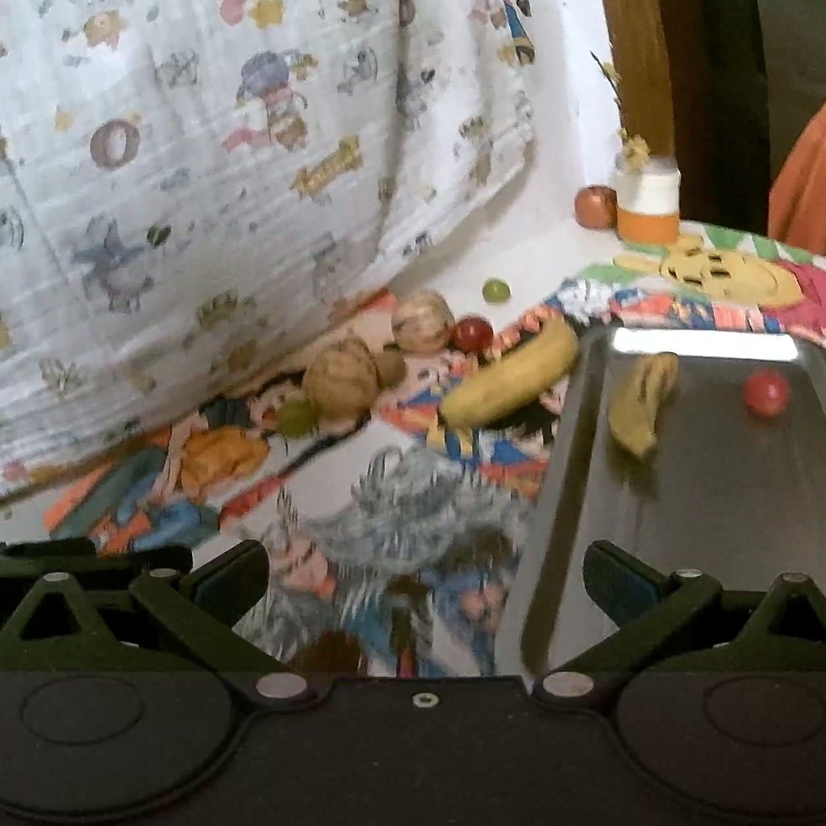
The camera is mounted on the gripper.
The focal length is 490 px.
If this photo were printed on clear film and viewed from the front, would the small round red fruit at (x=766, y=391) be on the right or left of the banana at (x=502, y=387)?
Right.
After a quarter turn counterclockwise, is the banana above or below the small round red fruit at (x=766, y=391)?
Below.
